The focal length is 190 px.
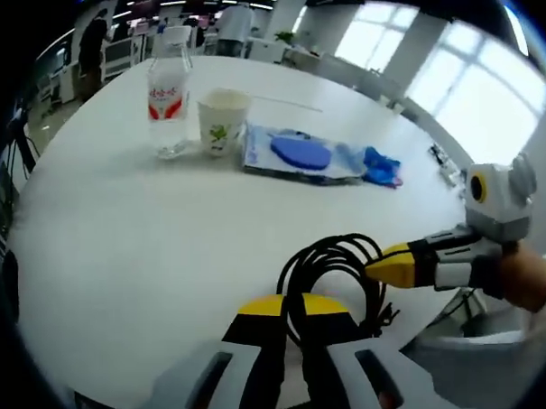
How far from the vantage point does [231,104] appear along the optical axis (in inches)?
9.27

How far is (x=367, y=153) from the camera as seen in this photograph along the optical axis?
13.08 inches

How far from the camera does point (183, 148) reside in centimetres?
24.9

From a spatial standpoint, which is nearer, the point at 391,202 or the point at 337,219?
the point at 337,219

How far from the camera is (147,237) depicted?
16.6cm

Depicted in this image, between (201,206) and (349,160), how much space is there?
26.5 centimetres

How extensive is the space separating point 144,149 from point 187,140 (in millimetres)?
71

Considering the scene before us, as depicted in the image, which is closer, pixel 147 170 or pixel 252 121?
pixel 147 170

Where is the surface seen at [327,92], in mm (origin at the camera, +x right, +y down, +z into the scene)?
(221, -481, 694)

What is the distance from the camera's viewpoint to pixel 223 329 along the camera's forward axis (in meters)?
0.14

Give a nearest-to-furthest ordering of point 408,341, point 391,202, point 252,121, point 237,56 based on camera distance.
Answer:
point 408,341
point 391,202
point 252,121
point 237,56

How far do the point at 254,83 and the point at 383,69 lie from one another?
310.9cm

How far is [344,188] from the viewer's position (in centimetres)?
29.9

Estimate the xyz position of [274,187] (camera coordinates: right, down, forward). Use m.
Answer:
(0.002, -0.023, 0.256)

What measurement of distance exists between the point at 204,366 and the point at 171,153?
0.852ft

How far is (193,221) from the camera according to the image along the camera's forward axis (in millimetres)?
194

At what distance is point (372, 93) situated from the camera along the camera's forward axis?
1.79 meters

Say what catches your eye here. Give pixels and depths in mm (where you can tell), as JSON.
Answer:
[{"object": "small blue packet", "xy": [383, 167], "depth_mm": 365}, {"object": "coiled black cable", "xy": [335, 266]}, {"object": "water bottle", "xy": [169, 99]}, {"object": "white table", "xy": [123, 253], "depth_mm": 147}, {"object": "flat wipes pack", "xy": [301, 154], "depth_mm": 301}, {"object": "paper cup", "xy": [222, 120], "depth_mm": 214}]
